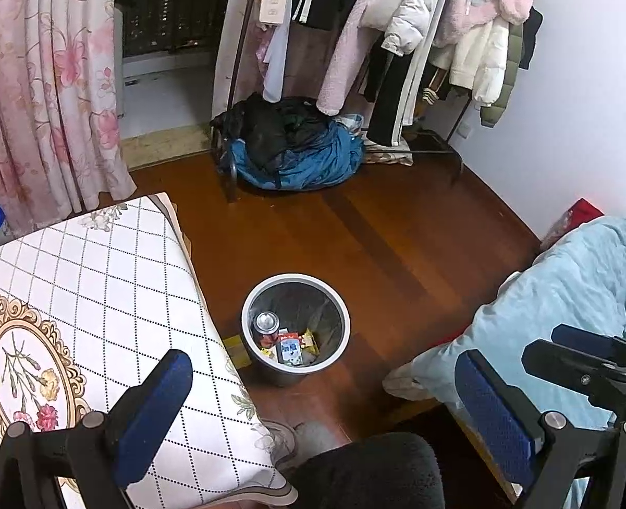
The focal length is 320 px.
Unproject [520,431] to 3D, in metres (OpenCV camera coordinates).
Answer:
(0.055, 0.048, 0.063)

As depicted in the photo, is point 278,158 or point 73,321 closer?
point 73,321

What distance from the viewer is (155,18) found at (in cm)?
173.9

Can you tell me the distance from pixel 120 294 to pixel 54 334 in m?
0.141

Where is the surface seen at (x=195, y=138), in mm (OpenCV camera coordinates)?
(-604, -591, 1490)

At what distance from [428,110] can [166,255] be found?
1.942 metres

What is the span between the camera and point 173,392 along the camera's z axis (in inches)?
3.67

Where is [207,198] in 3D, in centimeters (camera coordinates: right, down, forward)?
(-42.8, -22.6, 124.4)

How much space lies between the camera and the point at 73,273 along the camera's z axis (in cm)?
45.7

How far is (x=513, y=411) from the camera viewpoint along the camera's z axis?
0.070 m

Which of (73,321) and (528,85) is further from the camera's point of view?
(528,85)

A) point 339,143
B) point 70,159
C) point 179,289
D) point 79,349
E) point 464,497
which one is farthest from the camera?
point 339,143

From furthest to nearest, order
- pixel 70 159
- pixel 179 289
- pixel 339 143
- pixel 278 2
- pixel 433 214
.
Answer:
pixel 433 214 → pixel 339 143 → pixel 70 159 → pixel 278 2 → pixel 179 289

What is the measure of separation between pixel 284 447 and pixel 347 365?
0.524 meters

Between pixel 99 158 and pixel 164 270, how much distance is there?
78.8 cm

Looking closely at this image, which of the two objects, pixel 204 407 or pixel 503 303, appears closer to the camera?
pixel 204 407

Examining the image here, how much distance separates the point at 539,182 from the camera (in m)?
1.491

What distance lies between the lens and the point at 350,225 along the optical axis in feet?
4.382

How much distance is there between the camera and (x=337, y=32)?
0.950m

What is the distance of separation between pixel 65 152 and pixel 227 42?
745 millimetres

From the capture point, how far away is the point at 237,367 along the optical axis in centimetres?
85.5

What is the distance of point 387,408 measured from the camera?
878 millimetres

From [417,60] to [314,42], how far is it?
0.461 meters
